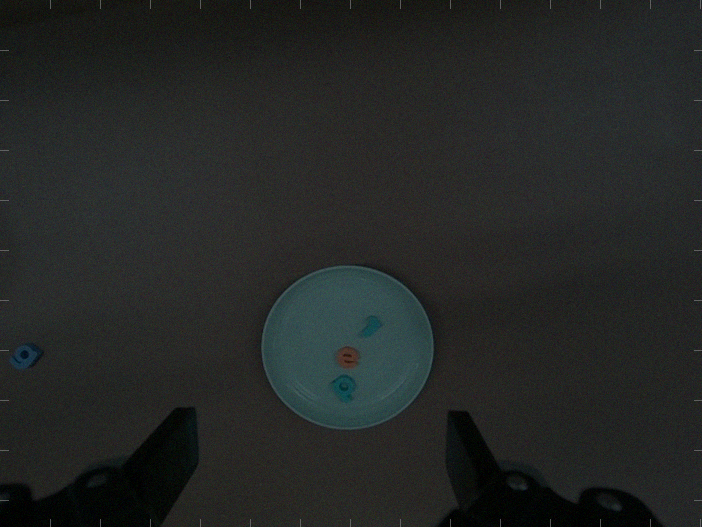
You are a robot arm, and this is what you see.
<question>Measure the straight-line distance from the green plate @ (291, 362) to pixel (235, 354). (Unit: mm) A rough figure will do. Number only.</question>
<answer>70</answer>
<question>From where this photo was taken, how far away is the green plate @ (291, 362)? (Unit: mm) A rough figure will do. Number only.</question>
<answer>509</answer>
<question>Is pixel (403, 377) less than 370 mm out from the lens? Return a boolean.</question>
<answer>False</answer>
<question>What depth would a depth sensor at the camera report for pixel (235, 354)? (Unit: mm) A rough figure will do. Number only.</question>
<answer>514</answer>
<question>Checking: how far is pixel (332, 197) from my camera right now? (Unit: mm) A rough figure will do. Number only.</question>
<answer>485</answer>
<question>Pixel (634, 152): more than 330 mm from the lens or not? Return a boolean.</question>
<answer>True</answer>
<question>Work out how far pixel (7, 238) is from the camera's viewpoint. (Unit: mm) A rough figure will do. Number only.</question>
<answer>493</answer>
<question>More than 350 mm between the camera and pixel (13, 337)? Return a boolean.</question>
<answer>True</answer>
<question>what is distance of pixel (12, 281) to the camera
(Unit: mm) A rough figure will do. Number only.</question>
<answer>501</answer>
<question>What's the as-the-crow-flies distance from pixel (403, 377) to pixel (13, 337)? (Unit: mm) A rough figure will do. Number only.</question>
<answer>475</answer>
